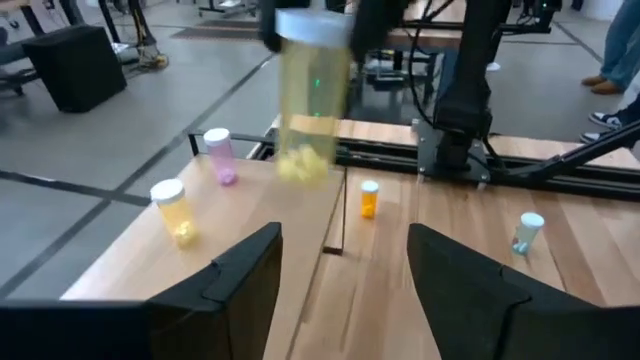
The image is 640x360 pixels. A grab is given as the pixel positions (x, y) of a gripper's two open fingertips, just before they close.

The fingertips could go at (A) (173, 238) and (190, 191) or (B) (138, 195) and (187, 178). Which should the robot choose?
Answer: A

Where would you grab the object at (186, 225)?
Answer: [[149, 225], [203, 204]]

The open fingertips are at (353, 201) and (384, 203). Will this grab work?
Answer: Yes

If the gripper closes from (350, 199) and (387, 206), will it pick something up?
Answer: Yes

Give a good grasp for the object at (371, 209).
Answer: [[354, 200], [382, 202]]

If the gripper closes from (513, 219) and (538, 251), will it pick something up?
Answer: Yes

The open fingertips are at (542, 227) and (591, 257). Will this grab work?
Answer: No

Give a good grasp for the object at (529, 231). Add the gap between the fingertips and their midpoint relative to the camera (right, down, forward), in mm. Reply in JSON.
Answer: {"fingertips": [[509, 227], [540, 241]], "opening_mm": 40, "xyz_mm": [280, 72, 444]}

